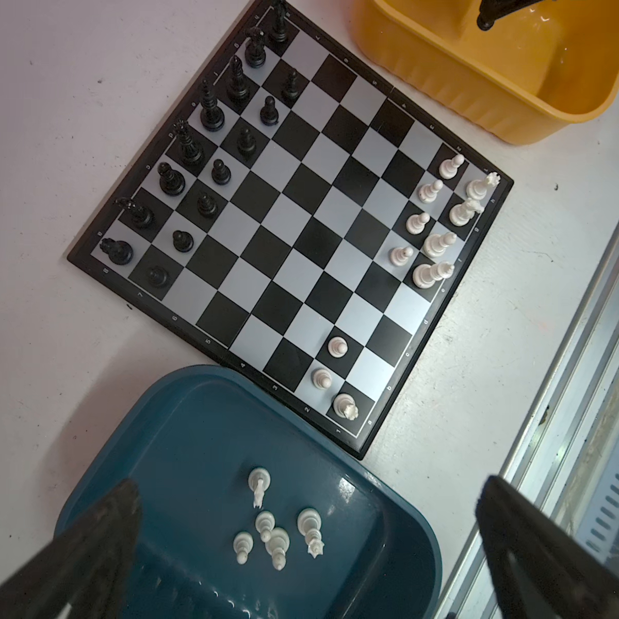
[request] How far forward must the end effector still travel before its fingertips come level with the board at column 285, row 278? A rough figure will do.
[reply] ~8 inches.
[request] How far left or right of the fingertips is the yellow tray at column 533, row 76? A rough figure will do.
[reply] Right by 9 inches.
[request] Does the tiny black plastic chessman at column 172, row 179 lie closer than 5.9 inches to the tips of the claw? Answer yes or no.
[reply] No.
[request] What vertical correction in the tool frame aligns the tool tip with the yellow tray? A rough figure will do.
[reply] Up by 5 inches.
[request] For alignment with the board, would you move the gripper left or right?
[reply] Left.
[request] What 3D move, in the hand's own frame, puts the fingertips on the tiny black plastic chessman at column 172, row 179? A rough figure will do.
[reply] Left by 4 inches, up by 2 inches, forward by 9 inches.
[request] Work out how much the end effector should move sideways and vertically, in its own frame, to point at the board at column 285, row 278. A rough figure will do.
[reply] Left by 1 inch, down by 1 inch.
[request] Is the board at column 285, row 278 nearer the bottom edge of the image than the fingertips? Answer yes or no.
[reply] No.
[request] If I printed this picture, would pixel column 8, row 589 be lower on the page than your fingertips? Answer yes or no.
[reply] Yes.
